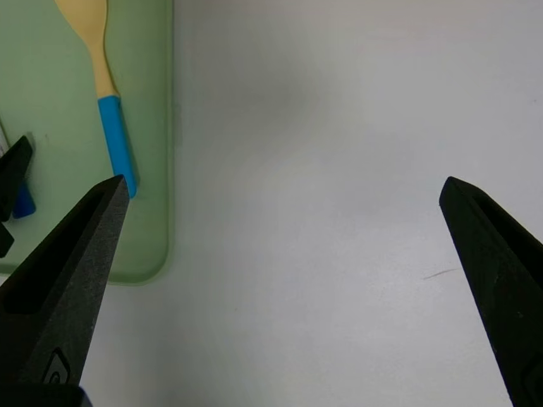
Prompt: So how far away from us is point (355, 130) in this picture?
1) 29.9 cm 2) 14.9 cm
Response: 1

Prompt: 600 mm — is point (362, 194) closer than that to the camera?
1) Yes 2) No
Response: 1

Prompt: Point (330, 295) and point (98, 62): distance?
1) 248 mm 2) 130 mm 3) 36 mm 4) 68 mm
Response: 1

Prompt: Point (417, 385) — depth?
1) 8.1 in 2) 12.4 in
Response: 2

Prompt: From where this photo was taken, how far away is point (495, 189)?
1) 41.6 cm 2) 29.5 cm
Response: 2

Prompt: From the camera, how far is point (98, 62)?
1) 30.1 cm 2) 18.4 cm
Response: 1

